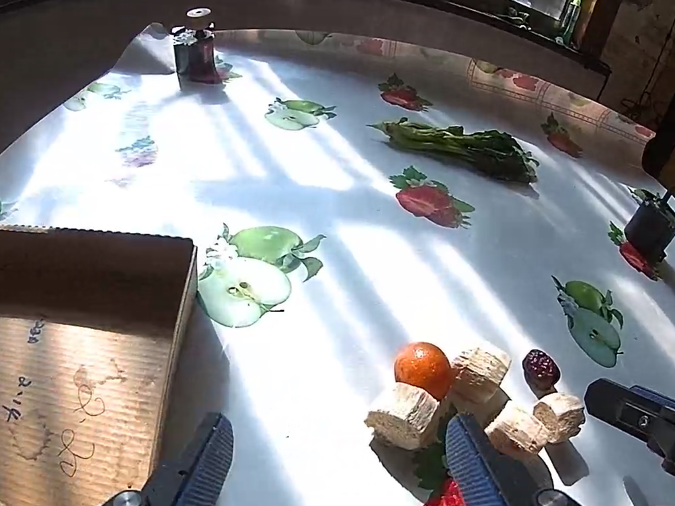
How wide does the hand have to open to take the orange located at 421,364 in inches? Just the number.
1.2
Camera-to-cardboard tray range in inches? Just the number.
7.9
